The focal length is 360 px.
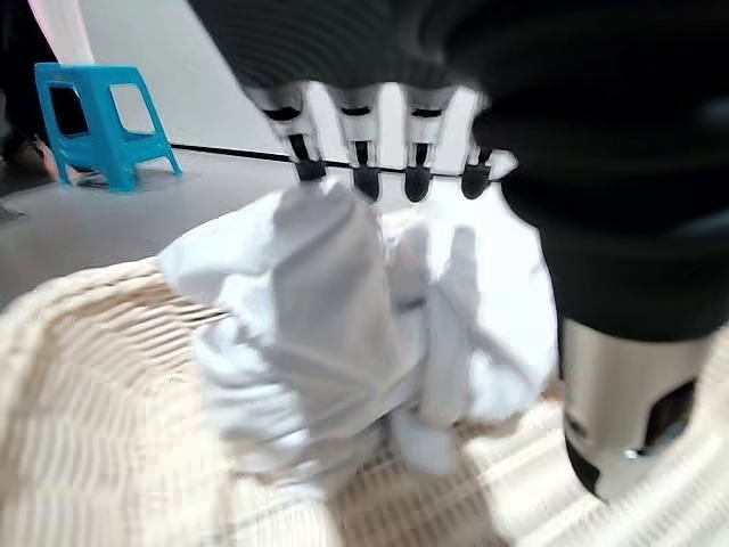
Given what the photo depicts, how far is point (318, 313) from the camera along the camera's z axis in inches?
4.95

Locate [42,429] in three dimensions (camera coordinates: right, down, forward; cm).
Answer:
(-13.0, 5.3, 14.0)

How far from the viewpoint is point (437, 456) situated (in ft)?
0.549

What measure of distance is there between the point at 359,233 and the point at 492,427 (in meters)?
0.134

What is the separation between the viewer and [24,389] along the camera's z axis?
0.141 metres

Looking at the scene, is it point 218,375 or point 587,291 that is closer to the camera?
point 587,291

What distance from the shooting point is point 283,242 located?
122mm

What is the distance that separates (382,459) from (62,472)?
129mm

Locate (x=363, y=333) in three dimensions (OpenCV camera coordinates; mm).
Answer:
(-3, 15, 132)

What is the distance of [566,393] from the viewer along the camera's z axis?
0.078 meters

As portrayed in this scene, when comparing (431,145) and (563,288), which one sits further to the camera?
(431,145)

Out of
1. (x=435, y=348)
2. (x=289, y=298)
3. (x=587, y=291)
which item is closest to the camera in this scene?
(x=587, y=291)

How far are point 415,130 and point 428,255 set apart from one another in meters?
0.053

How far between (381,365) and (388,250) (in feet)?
0.163

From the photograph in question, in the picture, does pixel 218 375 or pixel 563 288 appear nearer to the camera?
pixel 563 288

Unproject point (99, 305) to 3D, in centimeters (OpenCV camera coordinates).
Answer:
(-14.1, 0.6, 18.5)

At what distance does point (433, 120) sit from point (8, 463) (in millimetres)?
191

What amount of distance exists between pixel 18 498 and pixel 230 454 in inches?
2.76

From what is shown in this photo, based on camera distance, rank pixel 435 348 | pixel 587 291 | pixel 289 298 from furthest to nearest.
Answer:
1. pixel 435 348
2. pixel 289 298
3. pixel 587 291

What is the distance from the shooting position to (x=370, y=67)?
78mm

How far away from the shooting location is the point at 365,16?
0.212 ft

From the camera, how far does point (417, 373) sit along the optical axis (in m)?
0.153

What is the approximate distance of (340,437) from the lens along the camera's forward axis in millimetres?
145
